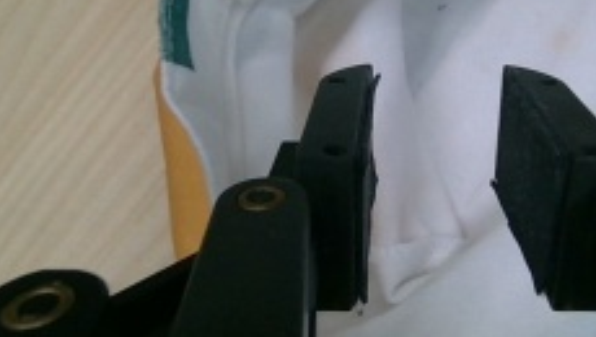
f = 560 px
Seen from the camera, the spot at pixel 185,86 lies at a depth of 13.5 cm.
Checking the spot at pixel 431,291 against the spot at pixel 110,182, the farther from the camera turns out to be the spot at pixel 110,182.
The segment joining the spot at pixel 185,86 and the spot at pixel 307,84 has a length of 6.6 cm.
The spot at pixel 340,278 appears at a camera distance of 7.9 cm.
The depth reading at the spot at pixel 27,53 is 24.1 cm.
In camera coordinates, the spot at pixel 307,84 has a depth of 19.3 cm.
